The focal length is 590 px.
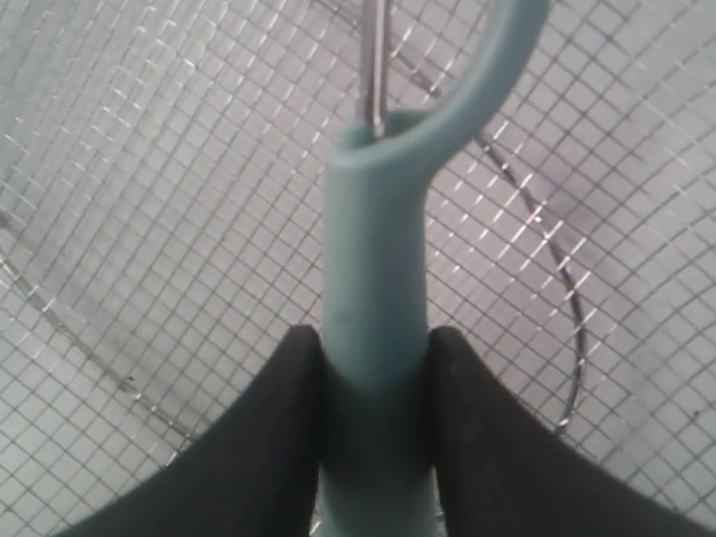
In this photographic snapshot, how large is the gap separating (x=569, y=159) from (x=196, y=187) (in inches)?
4.16

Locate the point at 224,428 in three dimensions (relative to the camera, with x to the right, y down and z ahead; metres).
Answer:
(-0.018, 0.022, 0.084)

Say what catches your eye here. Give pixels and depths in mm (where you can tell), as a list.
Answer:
- peeler [373,299]: 102 mm
- basket mesh [140,188]

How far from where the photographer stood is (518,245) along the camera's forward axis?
160mm

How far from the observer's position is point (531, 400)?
6.47 inches

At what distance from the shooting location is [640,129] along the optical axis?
14.4 cm

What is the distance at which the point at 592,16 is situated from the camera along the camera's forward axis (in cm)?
13.9

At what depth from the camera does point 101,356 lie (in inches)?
7.49

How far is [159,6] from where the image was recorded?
167mm

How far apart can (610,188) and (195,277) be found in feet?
0.394

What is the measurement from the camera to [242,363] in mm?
182

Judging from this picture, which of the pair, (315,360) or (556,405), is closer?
(315,360)

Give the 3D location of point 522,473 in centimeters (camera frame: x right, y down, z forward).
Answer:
(2.0, 2.4, 7.2)

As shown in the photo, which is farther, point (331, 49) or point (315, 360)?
point (331, 49)

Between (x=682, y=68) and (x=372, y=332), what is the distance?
0.342ft

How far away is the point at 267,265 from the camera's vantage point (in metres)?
0.176
